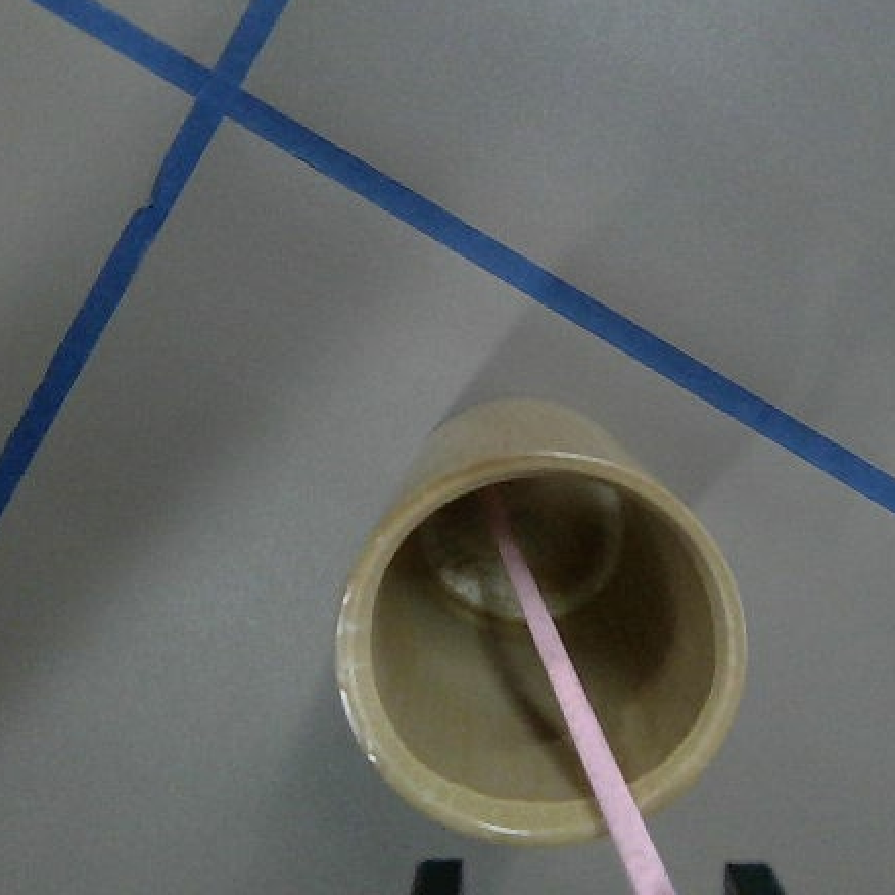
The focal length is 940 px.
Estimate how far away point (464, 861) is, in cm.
33.0
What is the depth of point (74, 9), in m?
0.300
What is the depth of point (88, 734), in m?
0.324
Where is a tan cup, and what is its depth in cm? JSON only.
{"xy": [454, 716], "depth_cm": 22.6}
